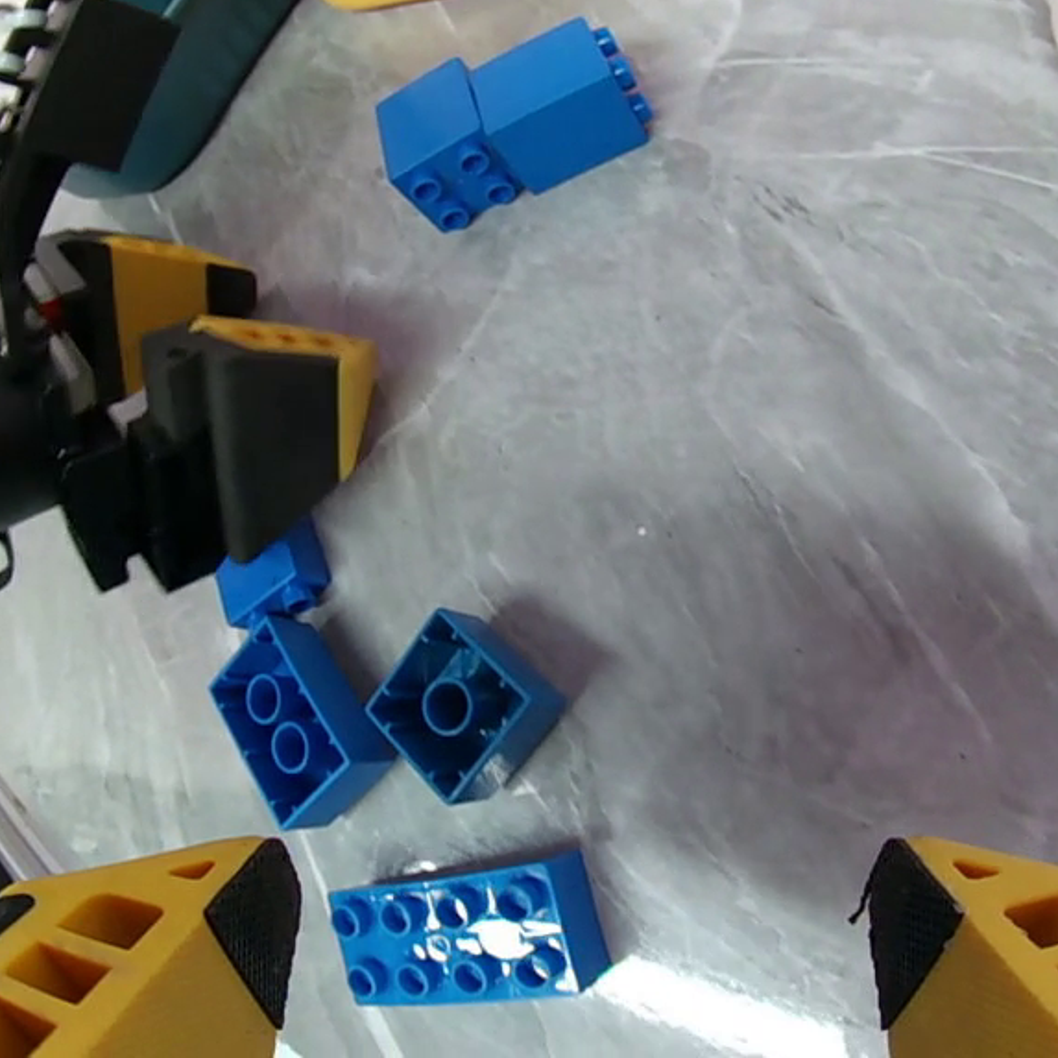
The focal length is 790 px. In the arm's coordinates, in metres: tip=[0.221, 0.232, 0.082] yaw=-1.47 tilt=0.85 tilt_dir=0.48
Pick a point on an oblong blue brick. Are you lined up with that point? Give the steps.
Oblong blue brick: pixel (468, 933)
Spot straight below the gripper: (722, 819)
Error right in the picture ≈ -0.053 m
Error up in the picture ≈ -0.027 m
Picture right, in the arm's axes = (cos(yaw), sin(yaw)) = (cos(-1.47), sin(-1.47)) = (0.101, -0.995)
Picture up, in the arm's axes = (-sin(yaw), cos(yaw)) = (0.995, 0.101)
Move = error right × picture right + error up × picture up = -0.053 × (0.101, -0.995) + (-0.027) × (0.995, 0.101) = (-0.032, 0.050) m
Target = tip + move = (0.221, 0.232) + (-0.032, 0.050) = (0.189, 0.282) m
Distance to move = √((-0.032)² + 0.050²) = 0.059 m
Lined up (within 0.02 m)? 0.059 ≥ 0.02, so no
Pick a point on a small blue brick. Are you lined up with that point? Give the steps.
Small blue brick: pixel (274, 580)
Spot straight below the gripper: (722, 819)
Error right in the picture ≈ -0.118 m
Error up in the picture ≈ 0.060 m
Picture right, in the arm's axes = (cos(yaw), sin(yaw)) = (cos(-1.47), sin(-1.47)) = (0.101, -0.995)
Picture up, in the arm's axes = (-sin(yaw), cos(yaw)) = (0.995, 0.101)
Move = error right × picture right + error up × picture up = -0.118 × (0.101, -0.995) + 0.060 × (0.995, 0.101) = (0.048, 0.123) m
Target = tip + move = (0.221, 0.232) + (0.048, 0.123) = (0.269, 0.355) m
Distance to move = √(0.048² + 0.123²) = 0.132 m
Lined up (within 0.02 m)? 0.132 ≥ 0.02, so no
